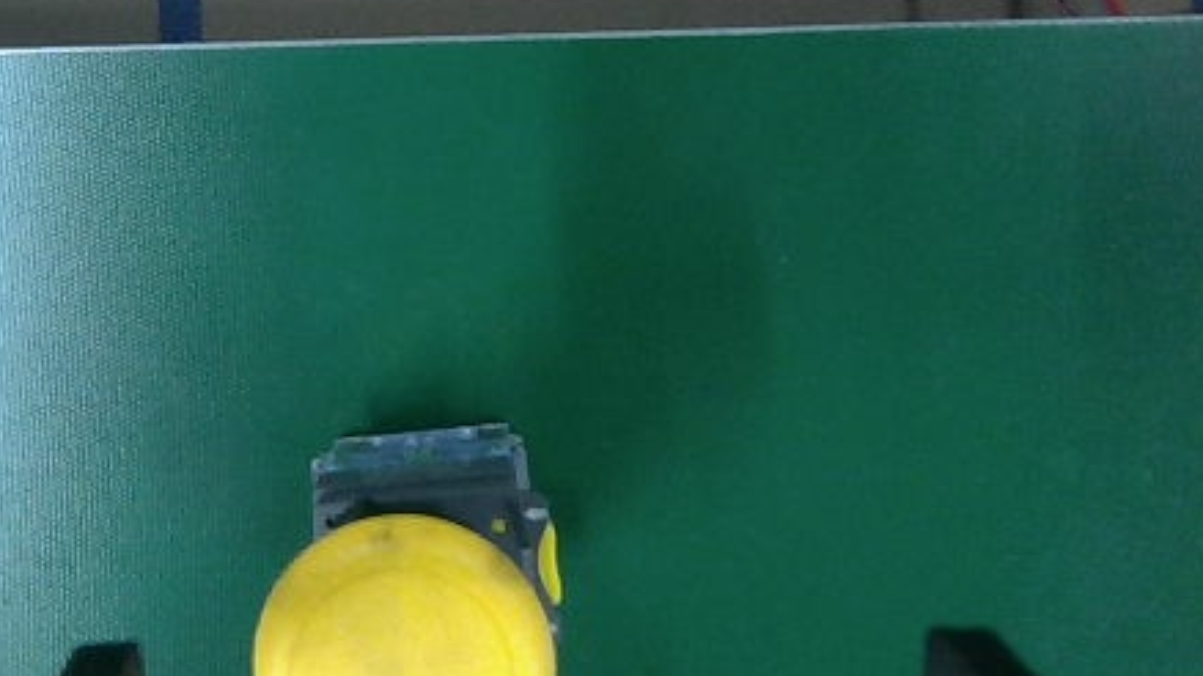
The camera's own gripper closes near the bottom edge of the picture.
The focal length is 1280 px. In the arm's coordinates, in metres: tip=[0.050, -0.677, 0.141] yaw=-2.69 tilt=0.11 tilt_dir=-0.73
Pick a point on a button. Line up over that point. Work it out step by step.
Button: at (405, 663)
Spot straight below the gripper: (523, 632)
Error right in the image ≈ -0.016 m
Error up in the image ≈ -0.003 m
Image right, in the arm's axes = (cos(yaw), sin(yaw)) = (cos(-2.69), sin(-2.69)) = (-0.900, -0.436)
Image up, in the arm's axes = (-sin(yaw), cos(yaw)) = (0.436, -0.900)
Move = error right × image right + error up × image up = -0.016 × (-0.900, -0.436) + (-0.003) × (0.436, -0.900) = (0.013, 0.010) m
Target = tip + move = (0.050, -0.677) + (0.013, 0.010) = (0.063, -0.667) m
Length of the move = √(0.013² + 0.010²) = 0.016 m
Already lined up (within 0.02 m)? 0.016 < 0.02, so yes
